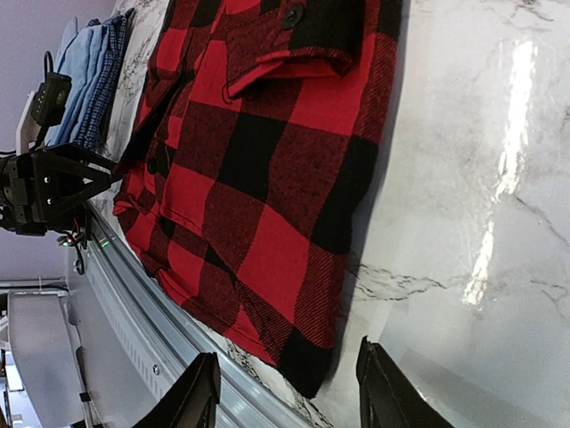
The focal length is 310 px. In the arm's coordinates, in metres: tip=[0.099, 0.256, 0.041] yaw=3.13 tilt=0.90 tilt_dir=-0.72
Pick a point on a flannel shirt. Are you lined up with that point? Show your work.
Flannel shirt: pixel (248, 162)
Going straight down, the gripper lands at: (317, 350)
Gap right in the image ≈ -0.043 m
Gap up in the image ≈ 0.081 m
Image right, in the arm's axes = (cos(yaw), sin(yaw)) = (cos(3.13), sin(3.13)) = (-1.000, 0.012)
Image up, in the arm's axes = (-sin(yaw), cos(yaw)) = (-0.012, -1.000)
Move = gap right × image right + gap up × image up = -0.043 × (-1.000, 0.012) + 0.081 × (-0.012, -1.000) = (0.042, -0.082) m
Goal = tip + move = (0.099, 0.256) + (0.042, -0.082) = (0.141, 0.174) m
Distance to move = √(0.042² + (-0.082)²) = 0.092 m
Lined up (within 0.02 m)? 0.092 ≥ 0.02, so no
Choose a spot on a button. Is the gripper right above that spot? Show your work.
Button: pixel (296, 13)
Going straight down, the gripper lands at: (317, 350)
Gap right in the image ≈ 0.005 m (measured parallel to the ground, though from here the point appears left of the landing spot)
Gap up in the image ≈ 0.132 m
Image right, in the arm's axes = (cos(yaw), sin(yaw)) = (cos(3.13), sin(3.13)) = (-1.000, 0.012)
Image up, in the arm's axes = (-sin(yaw), cos(yaw)) = (-0.012, -1.000)
Move = gap right × image right + gap up × image up = 0.005 × (-1.000, 0.012) + 0.132 × (-0.012, -1.000) = (-0.007, -0.132) m
Goal = tip + move = (0.099, 0.256) + (-0.007, -0.132) = (0.092, 0.124) m
Distance to move = √((-0.007)² + (-0.132)²) = 0.132 m
Lined up (within 0.02 m)? 0.132 ≥ 0.02, so no
